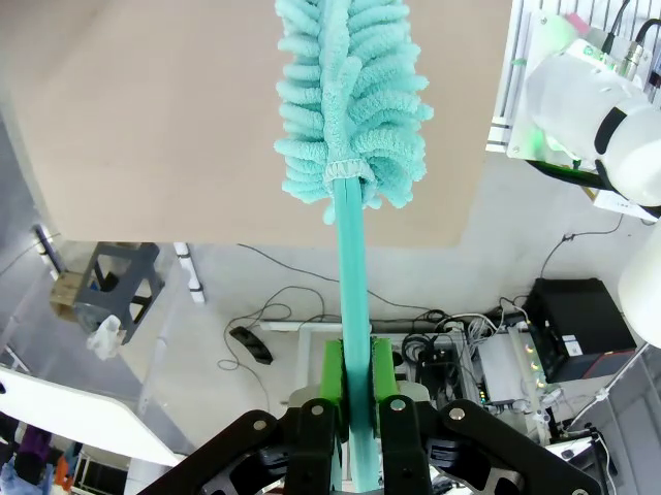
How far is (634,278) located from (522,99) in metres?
0.333

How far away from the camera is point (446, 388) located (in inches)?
69.28

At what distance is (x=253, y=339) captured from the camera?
2.076 meters

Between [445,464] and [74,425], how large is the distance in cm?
160.7

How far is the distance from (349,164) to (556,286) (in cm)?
194.0

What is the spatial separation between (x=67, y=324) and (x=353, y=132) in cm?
263.8

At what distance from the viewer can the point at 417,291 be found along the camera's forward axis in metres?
1.786

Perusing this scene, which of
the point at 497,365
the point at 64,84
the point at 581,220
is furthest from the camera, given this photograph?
the point at 497,365

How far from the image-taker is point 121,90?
13.54 inches

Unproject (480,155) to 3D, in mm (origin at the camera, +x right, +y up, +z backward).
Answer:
(167, 114, -401)

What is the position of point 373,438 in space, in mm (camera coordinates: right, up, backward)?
(14, -67, -125)

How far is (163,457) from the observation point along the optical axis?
1.213m

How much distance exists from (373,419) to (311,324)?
1.853m

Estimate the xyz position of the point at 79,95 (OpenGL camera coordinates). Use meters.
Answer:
(-0.303, 0.188, -0.341)

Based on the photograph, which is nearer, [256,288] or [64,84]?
[64,84]

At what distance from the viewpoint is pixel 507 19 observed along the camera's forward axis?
29.6 centimetres

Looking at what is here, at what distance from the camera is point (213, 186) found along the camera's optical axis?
43.2cm

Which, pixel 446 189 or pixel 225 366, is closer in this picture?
pixel 446 189

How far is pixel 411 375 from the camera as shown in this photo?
1.710m

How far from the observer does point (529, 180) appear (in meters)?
1.367

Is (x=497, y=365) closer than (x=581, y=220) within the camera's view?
No

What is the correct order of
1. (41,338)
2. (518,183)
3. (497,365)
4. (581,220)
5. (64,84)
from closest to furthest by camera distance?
(64,84) < (518,183) < (581,220) < (497,365) < (41,338)

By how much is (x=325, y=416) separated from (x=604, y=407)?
13.112 feet
